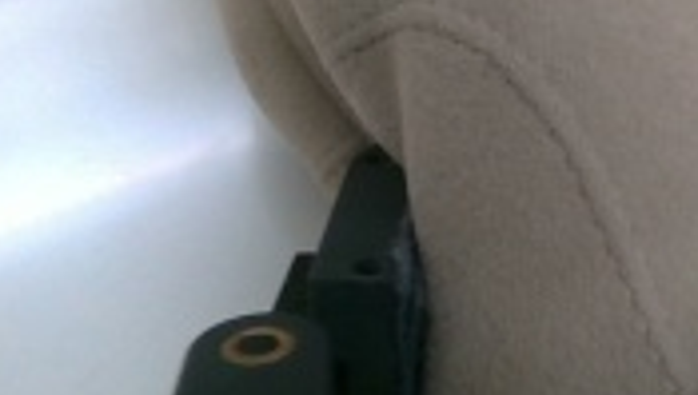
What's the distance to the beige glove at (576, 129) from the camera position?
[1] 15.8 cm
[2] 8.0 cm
[2] 8.0 cm
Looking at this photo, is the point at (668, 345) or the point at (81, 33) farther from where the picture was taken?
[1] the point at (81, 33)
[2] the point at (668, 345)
[1] the point at (81, 33)
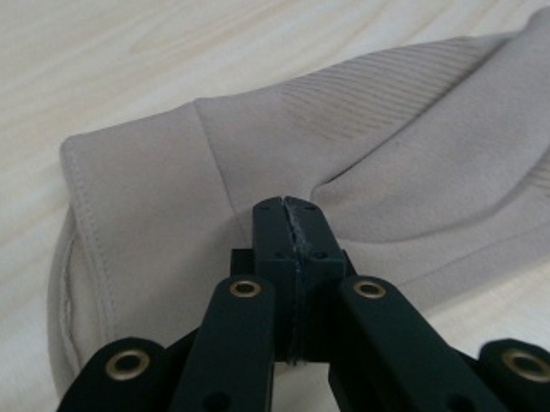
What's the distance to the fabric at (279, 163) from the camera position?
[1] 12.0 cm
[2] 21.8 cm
[1] 12.0 cm
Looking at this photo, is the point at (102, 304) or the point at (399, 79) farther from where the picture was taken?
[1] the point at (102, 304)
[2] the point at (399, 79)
[2] the point at (399, 79)
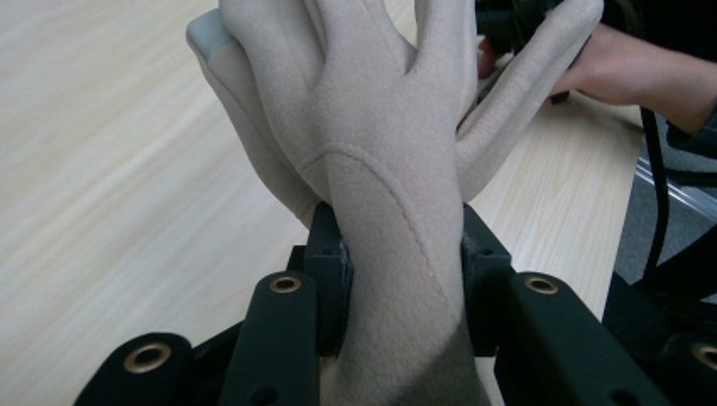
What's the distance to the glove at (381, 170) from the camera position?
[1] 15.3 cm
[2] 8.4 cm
[2] 8.4 cm
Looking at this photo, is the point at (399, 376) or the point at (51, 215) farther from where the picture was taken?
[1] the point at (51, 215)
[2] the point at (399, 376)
[1] the point at (51, 215)
